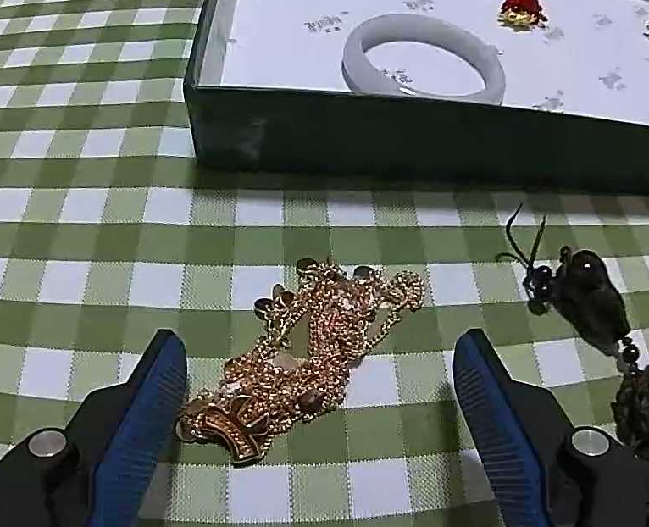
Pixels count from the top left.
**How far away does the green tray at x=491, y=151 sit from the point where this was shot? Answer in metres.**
about 0.160 metres

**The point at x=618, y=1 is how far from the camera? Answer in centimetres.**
about 29.0 centimetres

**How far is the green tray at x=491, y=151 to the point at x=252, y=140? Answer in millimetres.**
about 77 millimetres

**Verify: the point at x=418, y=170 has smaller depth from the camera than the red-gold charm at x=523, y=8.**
yes

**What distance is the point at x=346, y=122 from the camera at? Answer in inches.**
about 5.9 inches

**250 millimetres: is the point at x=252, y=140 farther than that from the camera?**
no

